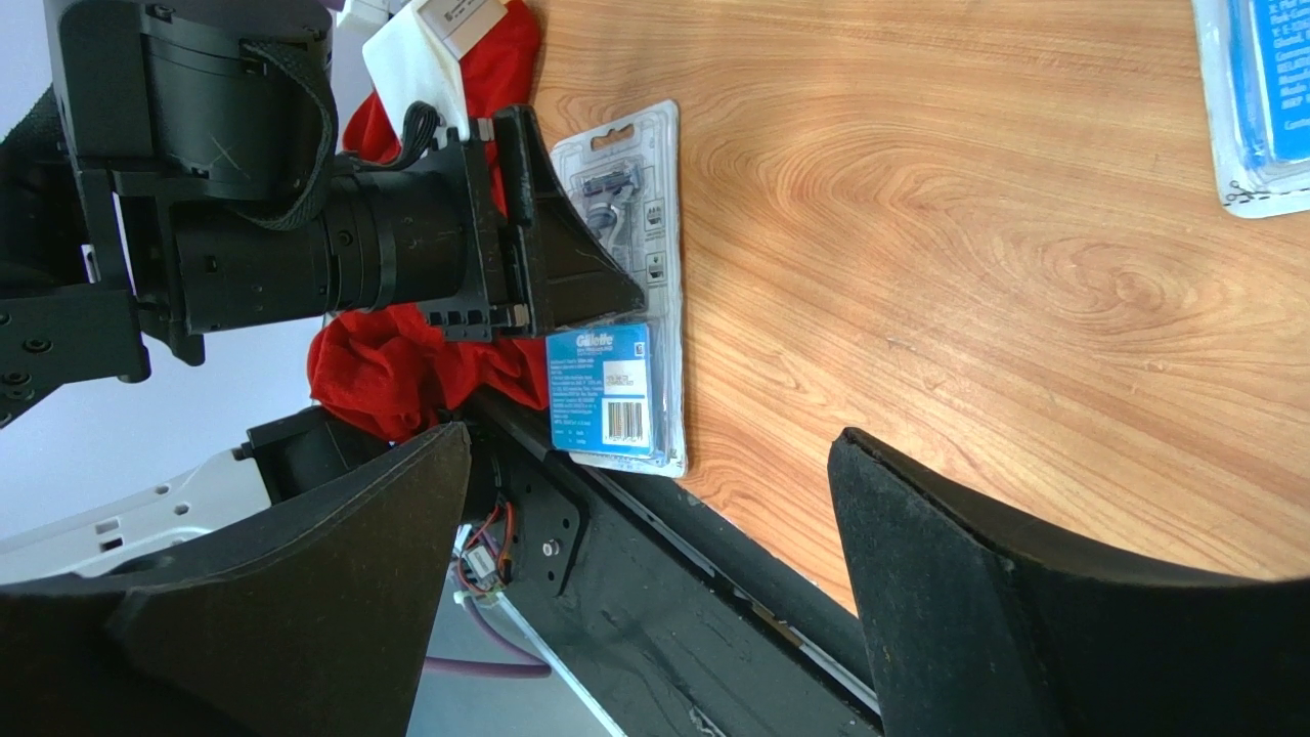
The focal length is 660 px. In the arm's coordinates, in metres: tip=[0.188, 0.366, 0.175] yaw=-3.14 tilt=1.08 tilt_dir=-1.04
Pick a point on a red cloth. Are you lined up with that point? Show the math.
Red cloth: at (393, 375)
Where the gripper would land if lowered vertically: (920, 401)
Offset right in the picture ≈ -0.251 m
Offset up in the picture ≈ 0.008 m
Picture right, in the arm's axes = (cos(yaw), sin(yaw)) = (cos(-3.14), sin(-3.14)) = (-1.000, -0.002)
Picture up, in the arm's axes = (-sin(yaw), cos(yaw)) = (0.002, -1.000)
Move = offset right × picture right + offset up × picture up = -0.251 × (-1.000, -0.002) + 0.008 × (0.002, -1.000) = (0.251, -0.007) m
Target = tip + move = (0.188, 0.366) + (0.251, -0.007) = (0.439, 0.359) m
Length of the move = √(0.251² + (-0.007)²) = 0.251 m
Lined up (within 0.02 m)? 0.251 ≥ 0.02, so no
